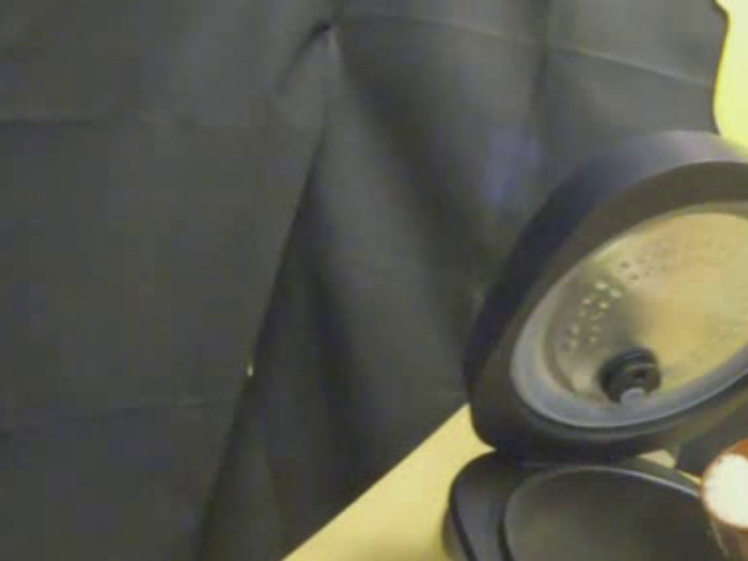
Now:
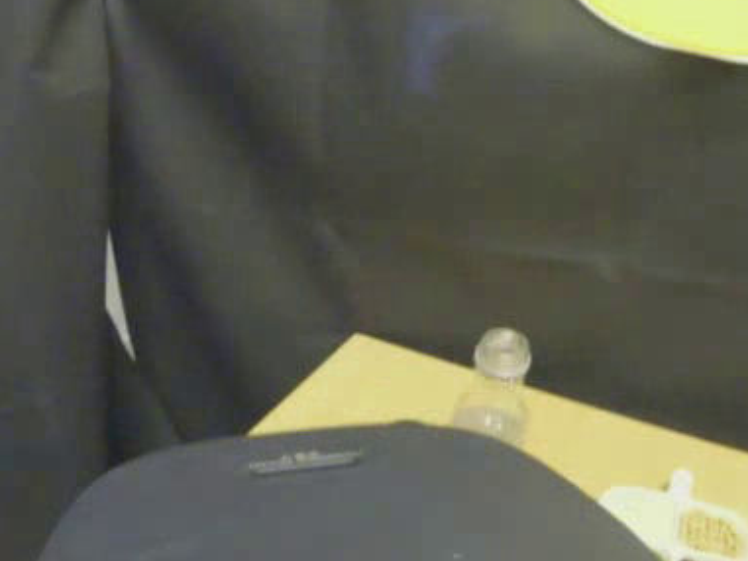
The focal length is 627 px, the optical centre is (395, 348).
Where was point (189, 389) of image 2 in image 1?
[299, 421]
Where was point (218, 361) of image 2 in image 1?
[340, 397]
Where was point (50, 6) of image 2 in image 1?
[288, 44]
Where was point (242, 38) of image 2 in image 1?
[448, 118]
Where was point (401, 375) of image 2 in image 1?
hidden
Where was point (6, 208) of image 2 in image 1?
[208, 212]
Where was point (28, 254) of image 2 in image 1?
[212, 259]
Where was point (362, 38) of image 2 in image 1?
[552, 140]
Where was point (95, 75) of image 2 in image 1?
[313, 113]
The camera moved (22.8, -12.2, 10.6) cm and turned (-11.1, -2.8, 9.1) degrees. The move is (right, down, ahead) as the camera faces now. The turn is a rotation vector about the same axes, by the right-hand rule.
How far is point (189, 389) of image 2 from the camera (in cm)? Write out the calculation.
Same point in image 1: (299, 421)
Lens distortion: too large to triangulate
Depth by eye ≈ 98.7 cm
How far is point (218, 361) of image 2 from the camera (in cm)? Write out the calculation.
Same point in image 1: (340, 397)
Lens distortion: too large to triangulate
Depth by eye ≈ 93.2 cm
